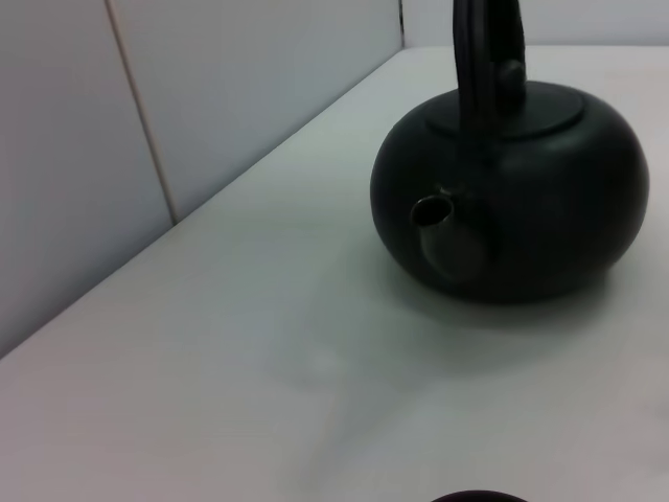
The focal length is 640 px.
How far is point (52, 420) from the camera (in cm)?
29.2
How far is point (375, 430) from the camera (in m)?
0.260
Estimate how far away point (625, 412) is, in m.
0.250
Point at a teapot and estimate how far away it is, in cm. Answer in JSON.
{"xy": [533, 200], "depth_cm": 27.1}
